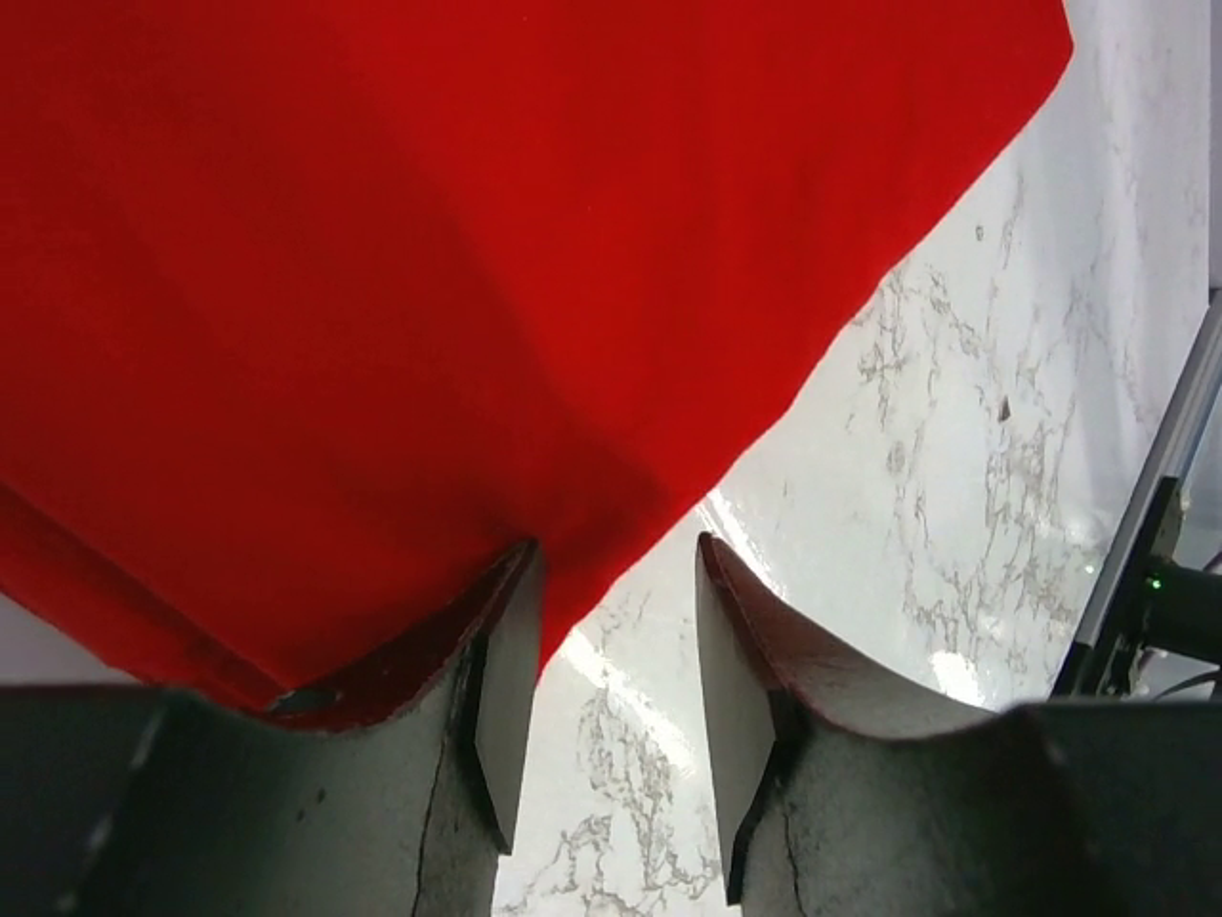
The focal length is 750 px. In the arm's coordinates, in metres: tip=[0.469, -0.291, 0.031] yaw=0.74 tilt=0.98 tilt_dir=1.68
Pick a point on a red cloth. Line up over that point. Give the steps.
Red cloth: pixel (388, 291)
Spot straight below the gripper: (598, 550)
Offset right in the image: about -0.046 m
Offset up in the image: about 0.049 m
Image right, in the arm's axes = (cos(yaw), sin(yaw)) = (cos(0.74), sin(0.74)) = (0.738, 0.674)
Image up, in the arm's axes = (-sin(yaw), cos(yaw)) = (-0.674, 0.738)
Move = offset right * image right + offset up * image up = -0.046 * (0.738, 0.674) + 0.049 * (-0.674, 0.738) = (-0.067, 0.005) m
New position = tip + move = (0.469, -0.291) + (-0.067, 0.005) = (0.402, -0.286) m
Distance to move = sqrt((-0.067)^2 + 0.005^2) = 0.067 m
Lined up already (within 0.02 m)? 0.067 >= 0.02, so no
